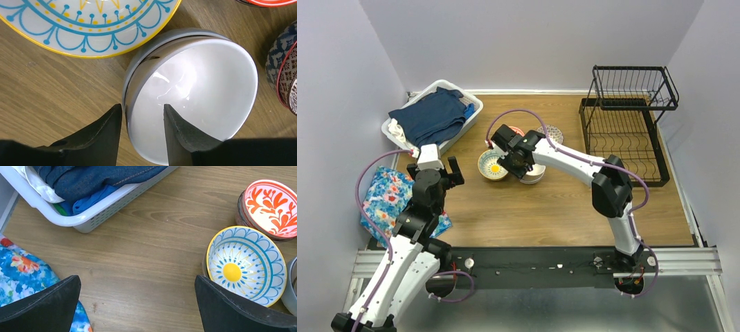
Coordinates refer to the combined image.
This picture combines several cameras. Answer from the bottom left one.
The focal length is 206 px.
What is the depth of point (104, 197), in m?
0.281
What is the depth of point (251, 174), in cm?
45.9
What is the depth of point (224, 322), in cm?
9.7
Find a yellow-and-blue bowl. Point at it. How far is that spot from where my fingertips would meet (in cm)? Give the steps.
Where the fingertips would meet: at (137, 281), depth ≈ 14.9 cm
Yellow-and-blue bowl: at (246, 264), depth ≈ 33.2 cm
Ahead = object depth − fingertip depth = 33.2 − 14.9 = 18.3 cm
Right of the fingertips ≈ 17.1 cm
Down from the fingertips ≈ -0.4 cm
Straight-line distance = √(ahead² + right² + down²) = √(18.3² + 17.1² + (-0.4)²) = 25.0 cm
